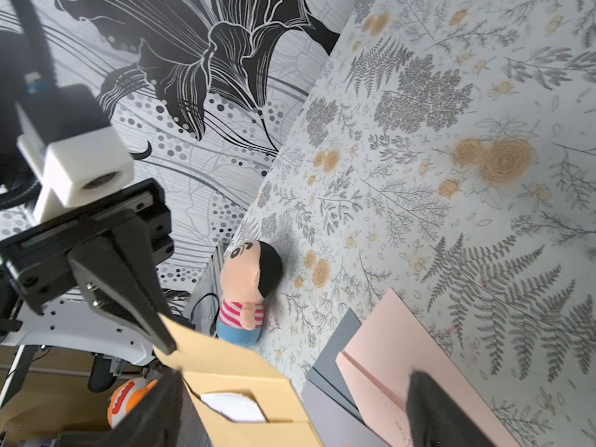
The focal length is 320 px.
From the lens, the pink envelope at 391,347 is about 0.329 m away.
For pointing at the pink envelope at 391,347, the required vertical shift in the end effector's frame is down.
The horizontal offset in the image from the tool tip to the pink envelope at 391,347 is 0.099 m right.
